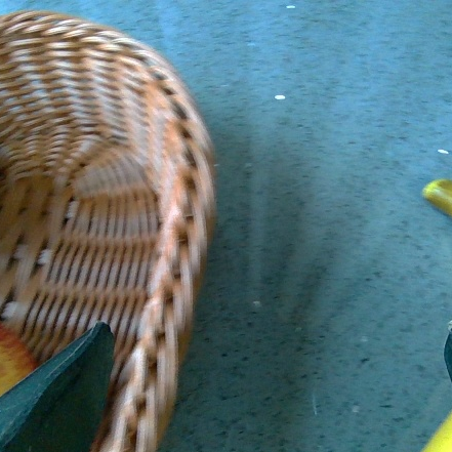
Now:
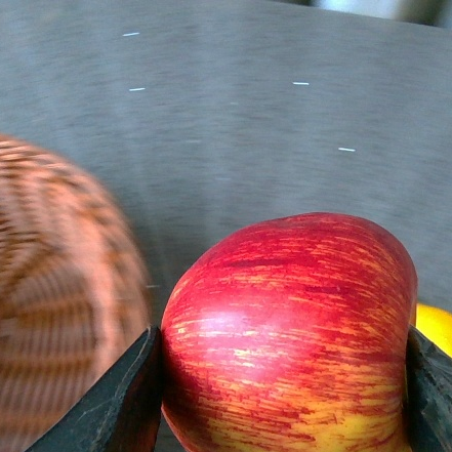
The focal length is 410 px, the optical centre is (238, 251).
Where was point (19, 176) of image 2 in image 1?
[83, 57]
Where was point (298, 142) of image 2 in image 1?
[364, 43]
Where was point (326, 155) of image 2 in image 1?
[394, 55]
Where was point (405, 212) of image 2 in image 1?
out of view
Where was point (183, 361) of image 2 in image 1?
moved
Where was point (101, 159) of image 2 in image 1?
hidden
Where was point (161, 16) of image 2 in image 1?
out of view
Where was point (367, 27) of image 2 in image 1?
out of view
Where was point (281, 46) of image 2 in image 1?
out of view
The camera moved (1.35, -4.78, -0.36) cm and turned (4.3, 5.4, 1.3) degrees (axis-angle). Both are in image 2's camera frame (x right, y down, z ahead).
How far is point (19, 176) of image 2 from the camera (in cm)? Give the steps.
Same point in image 1: (83, 57)
Lens distortion: small
With the camera's turn undone = (83, 57) rotated by (-4.3, -5.4, -1.3) degrees = (39, 90)
Parallax in y = 90 - 176 = -86 px
Pixels from centre = 90 - 251 = -161 px
Depth = (focal length · move down - pixels from centre · move ahead) / parallax = (410 · (-4.78) - (-161) · (-0.36)) / (-86) = (-1959.8 - 57.96) / (-86) = -2017.76 / (-86) = 23.5 cm
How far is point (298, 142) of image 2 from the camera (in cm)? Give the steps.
Same point in image 1: (364, 43)
Lens distortion: small
With the camera's turn undone = (364, 43) rotated by (-4.3, -5.4, -1.3) degrees = (315, 82)
Parallax in y = 82 - 142 = -60 px
Pixels from centre = 82 - 251 = -169 px
Depth = (focal length · move down - pixels from centre · move ahead) / parallax = (410 · (-4.78) - (-169) · (-0.36)) / (-60) = (-1959.8 - 60.84) / (-60) = -2020.64 / (-60) = 33.7 cm
